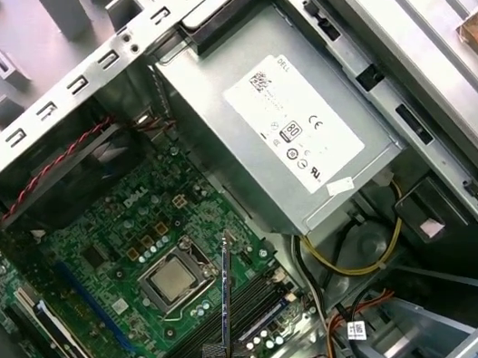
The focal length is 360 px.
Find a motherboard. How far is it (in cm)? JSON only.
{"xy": [109, 298], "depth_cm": 34.8}
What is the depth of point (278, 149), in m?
0.209
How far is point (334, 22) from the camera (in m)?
0.201
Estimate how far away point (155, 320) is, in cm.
34.7
